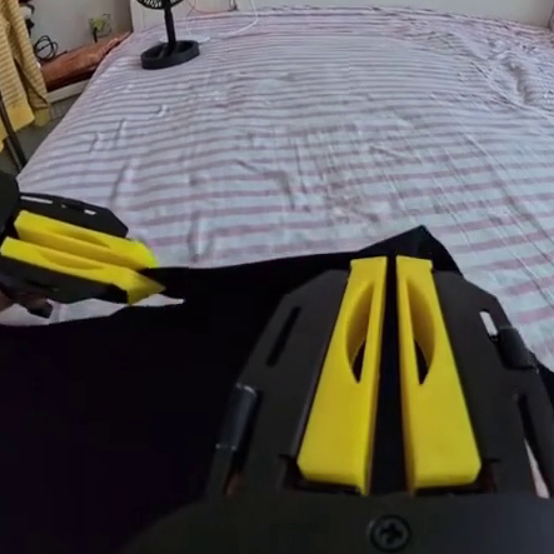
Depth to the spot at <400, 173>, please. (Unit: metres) ~0.551 m
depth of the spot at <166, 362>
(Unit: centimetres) ~36.4 cm
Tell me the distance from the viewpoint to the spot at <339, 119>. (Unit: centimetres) ~69.2 cm
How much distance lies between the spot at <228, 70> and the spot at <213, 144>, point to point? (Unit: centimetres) ~45.1 cm
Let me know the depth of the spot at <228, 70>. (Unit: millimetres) ~961 mm
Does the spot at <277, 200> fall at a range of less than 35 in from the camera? yes
